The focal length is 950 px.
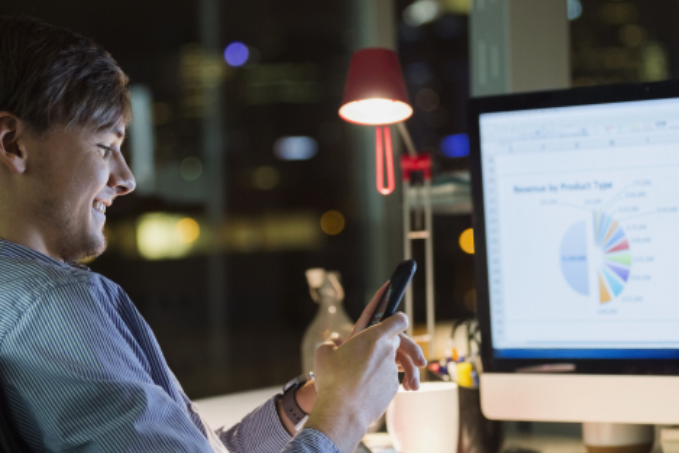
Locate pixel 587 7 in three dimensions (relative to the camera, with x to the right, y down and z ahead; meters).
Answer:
(0.85, -0.75, 3.23)

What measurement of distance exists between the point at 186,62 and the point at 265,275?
77.5 inches

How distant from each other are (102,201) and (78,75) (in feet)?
0.56

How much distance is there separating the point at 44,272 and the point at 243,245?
293cm

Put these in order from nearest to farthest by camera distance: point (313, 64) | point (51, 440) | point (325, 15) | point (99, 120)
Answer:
point (51, 440), point (99, 120), point (325, 15), point (313, 64)

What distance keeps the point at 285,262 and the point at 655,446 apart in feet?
9.94

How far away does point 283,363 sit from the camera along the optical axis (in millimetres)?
2983

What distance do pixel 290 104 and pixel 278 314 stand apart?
1.14 m

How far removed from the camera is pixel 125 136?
4.06 ft

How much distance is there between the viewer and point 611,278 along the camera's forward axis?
4.50 feet

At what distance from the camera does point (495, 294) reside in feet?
4.81

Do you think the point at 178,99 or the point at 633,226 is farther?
the point at 178,99

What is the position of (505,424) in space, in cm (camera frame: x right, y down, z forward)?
(34, 40, 192)

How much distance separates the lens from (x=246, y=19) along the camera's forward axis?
141 inches

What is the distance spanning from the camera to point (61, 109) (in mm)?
1109

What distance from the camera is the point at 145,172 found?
10.2 ft

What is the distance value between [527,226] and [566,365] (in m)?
0.22

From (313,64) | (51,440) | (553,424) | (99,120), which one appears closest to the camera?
(51,440)

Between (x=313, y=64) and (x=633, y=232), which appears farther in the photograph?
(x=313, y=64)

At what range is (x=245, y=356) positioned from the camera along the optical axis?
520 centimetres

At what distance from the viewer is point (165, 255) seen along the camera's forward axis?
3817 mm

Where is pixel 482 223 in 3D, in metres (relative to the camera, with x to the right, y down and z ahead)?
(0.22, 0.00, 1.48)

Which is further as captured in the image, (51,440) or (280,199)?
(280,199)
